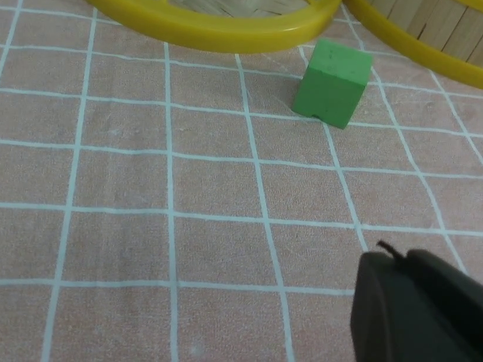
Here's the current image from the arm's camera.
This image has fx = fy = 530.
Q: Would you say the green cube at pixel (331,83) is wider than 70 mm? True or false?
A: False
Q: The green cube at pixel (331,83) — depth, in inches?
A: About 12.0 in.
